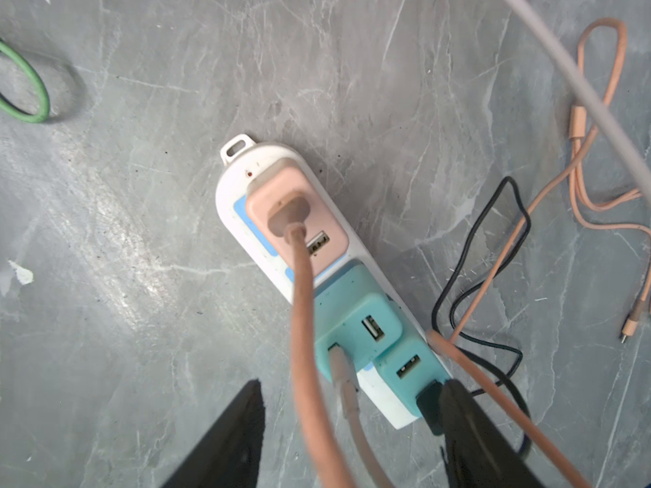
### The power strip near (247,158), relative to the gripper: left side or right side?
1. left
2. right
1. left

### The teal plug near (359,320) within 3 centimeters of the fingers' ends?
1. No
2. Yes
1. No

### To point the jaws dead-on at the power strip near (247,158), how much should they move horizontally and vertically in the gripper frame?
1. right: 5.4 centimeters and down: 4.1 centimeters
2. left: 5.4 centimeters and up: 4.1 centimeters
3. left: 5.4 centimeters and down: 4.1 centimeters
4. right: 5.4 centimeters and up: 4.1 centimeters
2. left: 5.4 centimeters and up: 4.1 centimeters

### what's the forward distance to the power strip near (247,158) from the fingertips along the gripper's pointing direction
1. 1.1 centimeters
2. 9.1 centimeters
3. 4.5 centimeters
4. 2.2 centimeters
2. 9.1 centimeters

